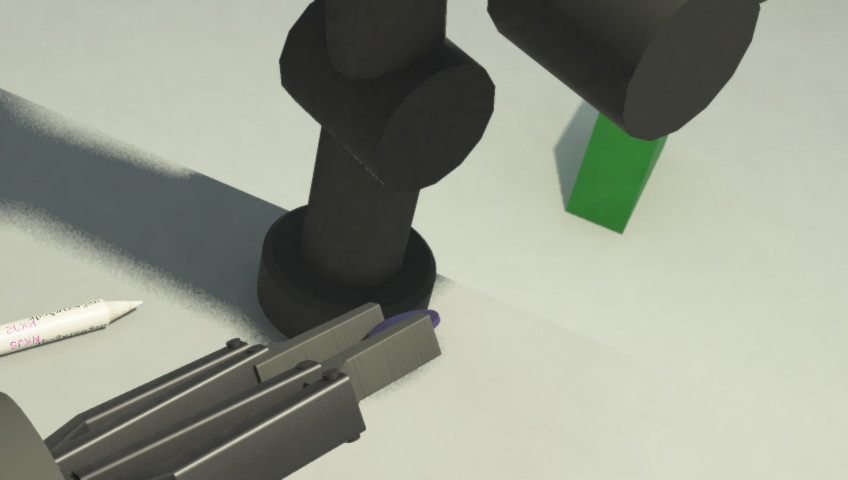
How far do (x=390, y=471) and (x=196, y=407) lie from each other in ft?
0.852

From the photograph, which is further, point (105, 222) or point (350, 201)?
point (105, 222)

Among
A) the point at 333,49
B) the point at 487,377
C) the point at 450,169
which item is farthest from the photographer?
the point at 487,377

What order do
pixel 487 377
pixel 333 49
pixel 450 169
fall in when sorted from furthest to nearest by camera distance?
pixel 487 377 > pixel 450 169 > pixel 333 49

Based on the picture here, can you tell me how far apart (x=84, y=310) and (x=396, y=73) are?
7.89 inches

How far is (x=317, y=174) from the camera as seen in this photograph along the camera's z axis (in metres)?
0.622

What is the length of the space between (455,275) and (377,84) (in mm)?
1543

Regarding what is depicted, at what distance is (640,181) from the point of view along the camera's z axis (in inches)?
86.01

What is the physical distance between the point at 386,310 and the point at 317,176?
0.249 ft

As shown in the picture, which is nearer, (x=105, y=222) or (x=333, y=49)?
(x=333, y=49)

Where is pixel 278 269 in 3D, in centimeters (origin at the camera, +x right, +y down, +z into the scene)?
(-7.3, 1.5, 64.6)

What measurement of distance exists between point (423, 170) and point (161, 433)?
284 mm

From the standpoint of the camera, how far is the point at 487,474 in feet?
2.025

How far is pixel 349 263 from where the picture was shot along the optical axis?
63.7cm

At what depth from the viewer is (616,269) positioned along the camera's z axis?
2188mm

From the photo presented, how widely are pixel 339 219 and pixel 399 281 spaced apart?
0.181 ft

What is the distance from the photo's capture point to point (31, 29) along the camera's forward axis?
7.837 feet

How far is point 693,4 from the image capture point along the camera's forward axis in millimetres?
444

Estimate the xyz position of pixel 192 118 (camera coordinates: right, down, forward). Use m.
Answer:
(-0.411, -0.216, 2.278)

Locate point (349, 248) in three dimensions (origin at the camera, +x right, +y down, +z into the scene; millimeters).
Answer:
(-37, 4, 631)

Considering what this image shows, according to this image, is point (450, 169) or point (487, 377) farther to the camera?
point (487, 377)

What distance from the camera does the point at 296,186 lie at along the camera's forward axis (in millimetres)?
2191

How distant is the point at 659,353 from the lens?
2.049 meters
